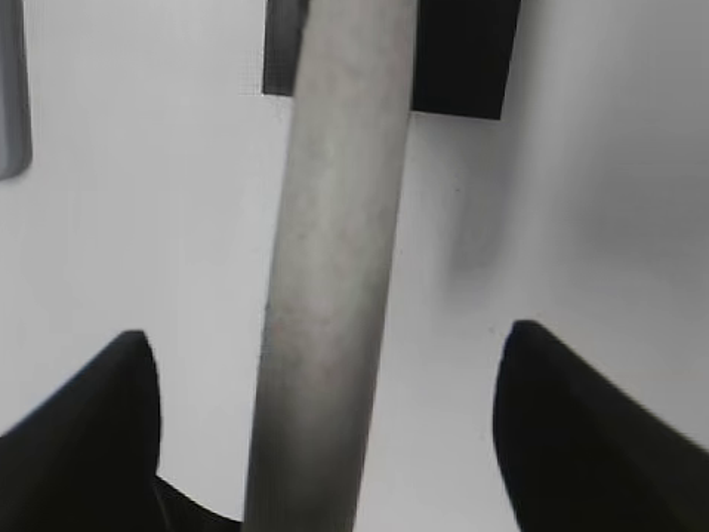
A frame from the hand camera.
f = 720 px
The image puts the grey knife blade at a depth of 4.2in.
